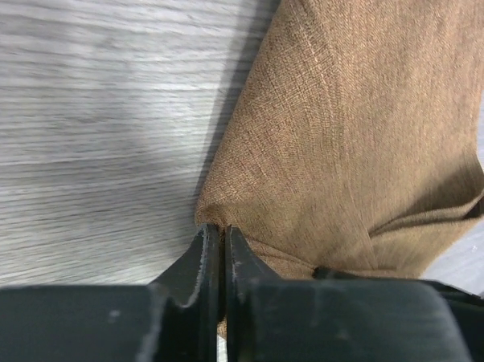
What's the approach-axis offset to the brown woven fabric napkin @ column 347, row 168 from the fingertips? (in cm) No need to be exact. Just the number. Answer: 5
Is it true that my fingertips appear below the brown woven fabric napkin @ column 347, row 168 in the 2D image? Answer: yes
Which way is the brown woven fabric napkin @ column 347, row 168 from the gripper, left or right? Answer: right
